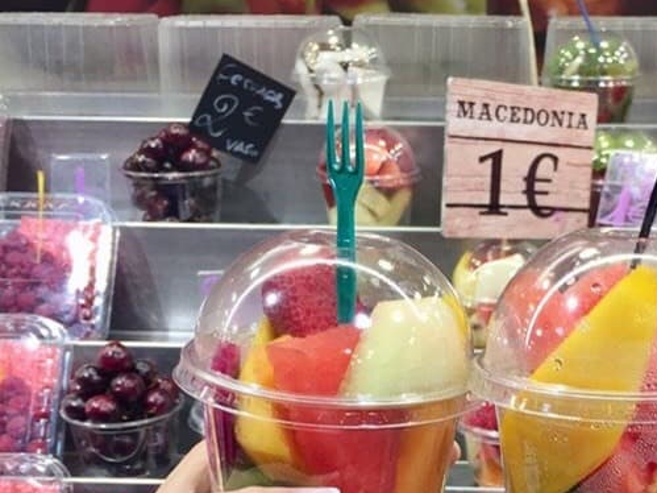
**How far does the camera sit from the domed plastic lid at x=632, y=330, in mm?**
550 millimeters.

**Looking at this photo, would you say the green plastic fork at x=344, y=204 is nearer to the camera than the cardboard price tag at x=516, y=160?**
Yep.

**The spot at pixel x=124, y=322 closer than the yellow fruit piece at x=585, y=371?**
Nope.

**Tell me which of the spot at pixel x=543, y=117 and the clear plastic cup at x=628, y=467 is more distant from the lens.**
The spot at pixel x=543, y=117.

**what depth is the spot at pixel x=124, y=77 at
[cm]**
123.6 centimeters.

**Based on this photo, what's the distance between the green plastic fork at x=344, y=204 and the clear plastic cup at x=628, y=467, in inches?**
5.1 inches.

